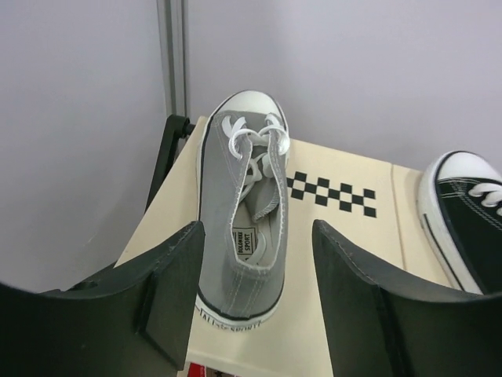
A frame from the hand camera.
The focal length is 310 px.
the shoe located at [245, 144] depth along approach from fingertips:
9.2 cm
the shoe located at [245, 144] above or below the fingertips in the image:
above
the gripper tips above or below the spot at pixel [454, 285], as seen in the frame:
above
